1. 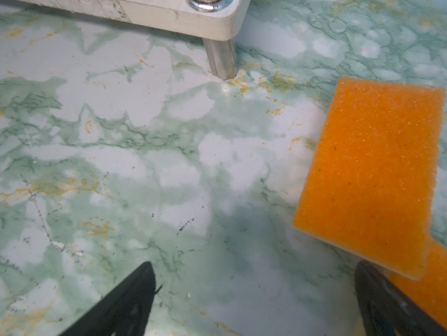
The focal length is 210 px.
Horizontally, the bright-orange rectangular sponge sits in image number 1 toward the right.
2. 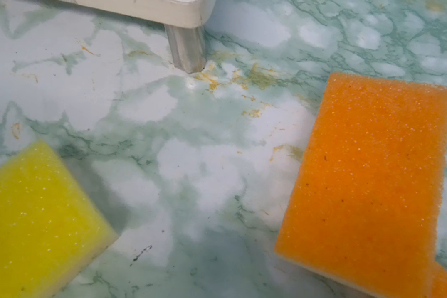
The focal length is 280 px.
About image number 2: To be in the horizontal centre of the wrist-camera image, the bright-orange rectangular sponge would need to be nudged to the left.
